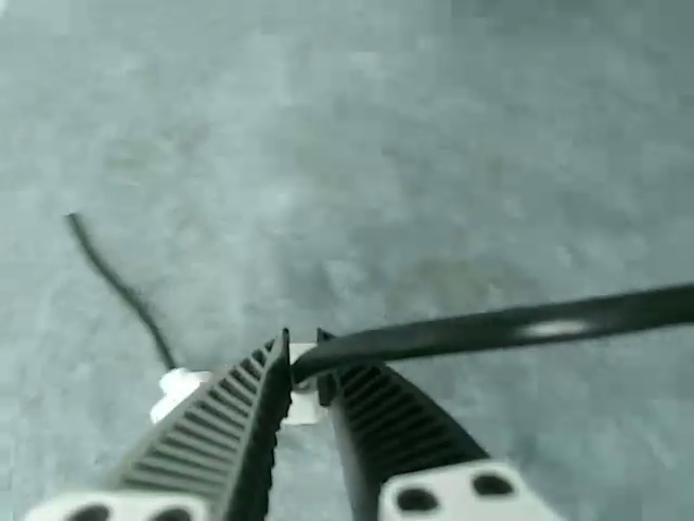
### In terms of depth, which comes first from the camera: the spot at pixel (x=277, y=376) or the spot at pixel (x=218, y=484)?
The spot at pixel (x=218, y=484).

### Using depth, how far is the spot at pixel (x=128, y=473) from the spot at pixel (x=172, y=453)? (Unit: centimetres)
0.7 cm.

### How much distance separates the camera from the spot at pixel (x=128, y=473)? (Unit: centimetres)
8.0 cm.

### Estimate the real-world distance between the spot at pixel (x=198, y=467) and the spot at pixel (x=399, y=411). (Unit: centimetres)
3.8 cm.

